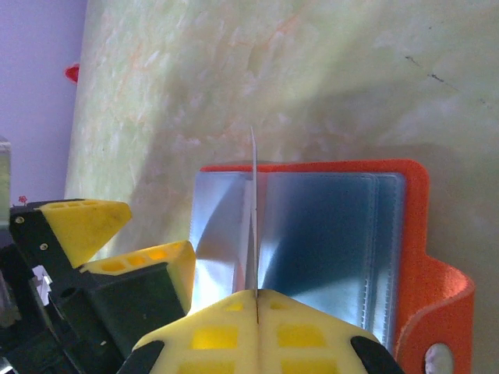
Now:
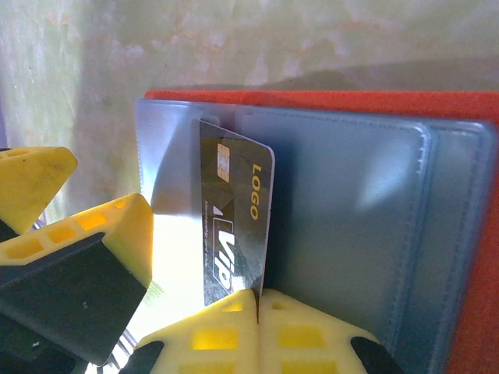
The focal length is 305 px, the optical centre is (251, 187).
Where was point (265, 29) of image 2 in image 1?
[282, 134]
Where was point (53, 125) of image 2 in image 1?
[113, 193]
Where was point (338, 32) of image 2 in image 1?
[323, 139]
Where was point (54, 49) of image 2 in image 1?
[128, 137]
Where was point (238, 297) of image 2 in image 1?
moved
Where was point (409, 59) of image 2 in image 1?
[359, 155]
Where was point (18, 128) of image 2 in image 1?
[78, 195]
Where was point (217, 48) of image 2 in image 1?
[251, 144]
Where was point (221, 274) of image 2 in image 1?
hidden
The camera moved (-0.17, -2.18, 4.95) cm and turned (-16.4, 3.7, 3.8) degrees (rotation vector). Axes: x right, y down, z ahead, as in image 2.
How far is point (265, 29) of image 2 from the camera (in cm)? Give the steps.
Match in image 1: (282, 134)
Lens distortion: small
Without the rotation = (282, 134) rotated by (16.4, -3.7, -3.8) degrees = (257, 36)
Disparity in x = 257 - 265 = -8 px, too small to triangulate
Depth by eye ≈ 9.4 cm
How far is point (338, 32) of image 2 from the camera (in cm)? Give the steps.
Match in image 1: (323, 139)
Lens distortion: small
Without the rotation = (323, 139) rotated by (16.4, -3.7, -3.8) degrees = (301, 39)
Disparity in x = 301 - 338 = -37 px
Pixels from centre = 301 - 251 = 50 px
Depth = (focal length × move right - pixels from centre × move ahead) / disparity = (305 × (-0.17) - 50 × 4.95) / (-37) = (-51.85 - 247.5) / (-37) = -299.35 / (-37) = 8.1 cm
